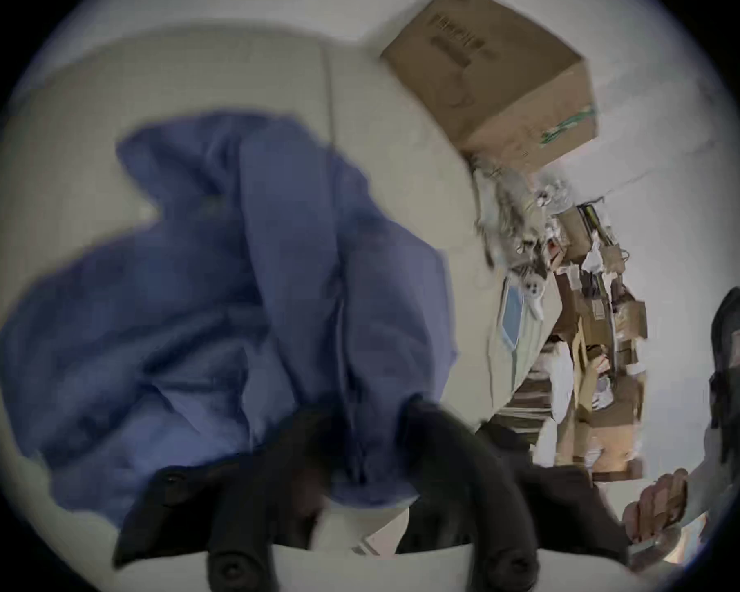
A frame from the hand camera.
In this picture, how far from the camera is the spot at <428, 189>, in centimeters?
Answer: 32.6 cm
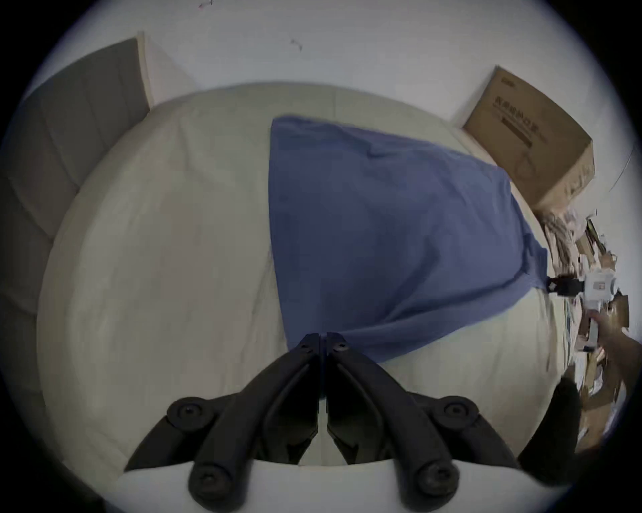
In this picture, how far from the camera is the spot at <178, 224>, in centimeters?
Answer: 16.7 cm
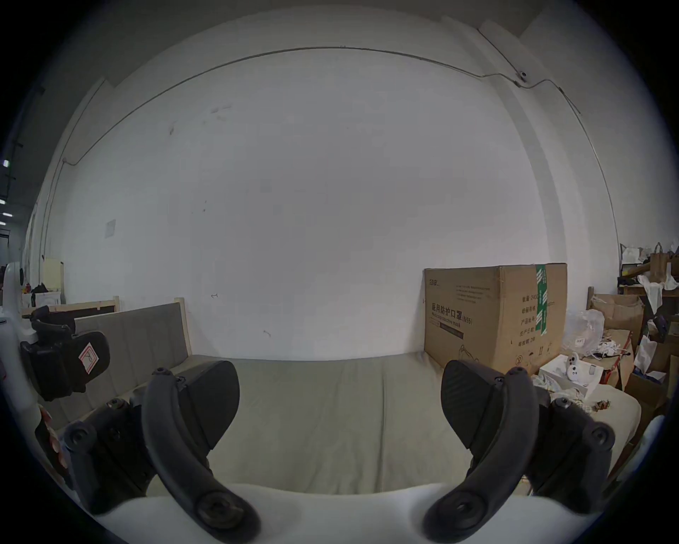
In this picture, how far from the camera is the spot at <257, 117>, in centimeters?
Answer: 108.5 cm
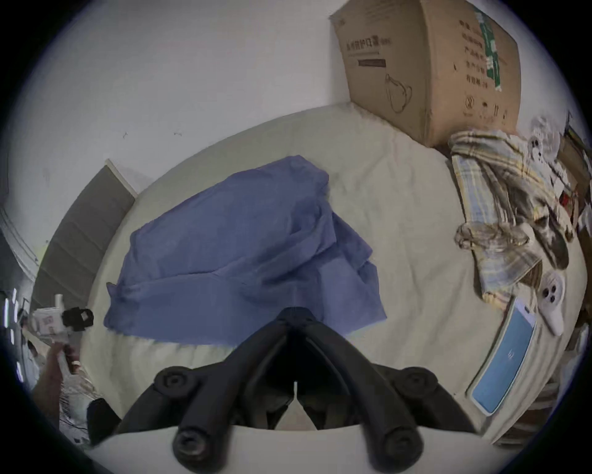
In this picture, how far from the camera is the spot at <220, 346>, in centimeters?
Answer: 18.0 cm
